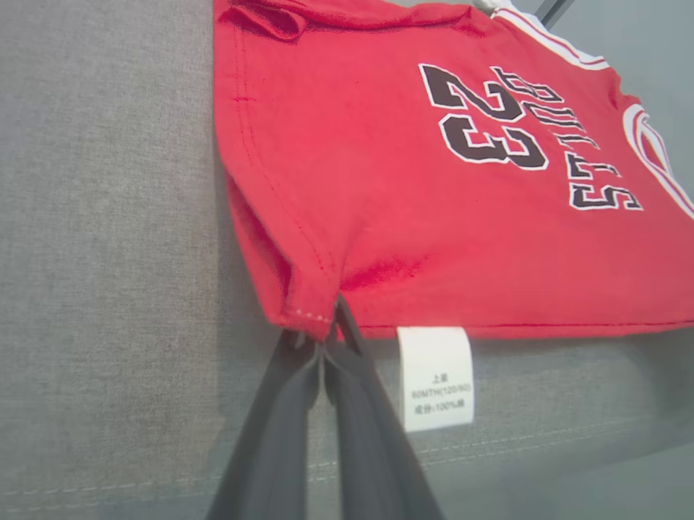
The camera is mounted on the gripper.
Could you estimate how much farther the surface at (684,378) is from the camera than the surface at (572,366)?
0.042 m.
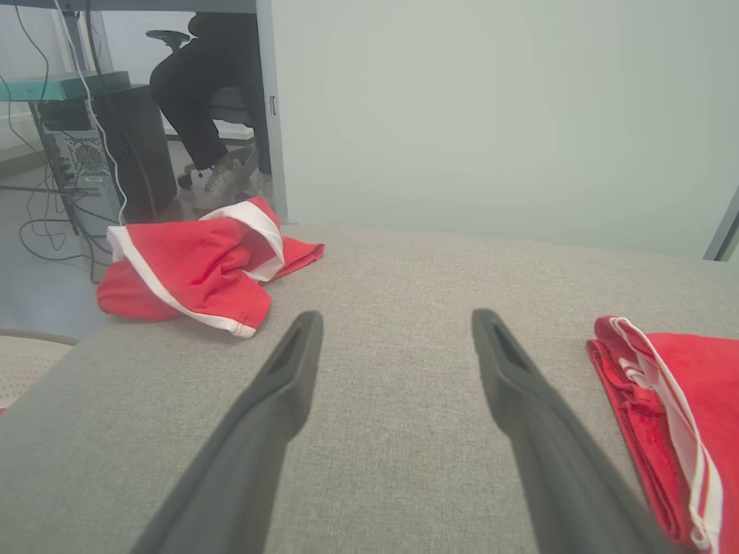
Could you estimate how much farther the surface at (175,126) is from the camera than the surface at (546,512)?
1.521 m.
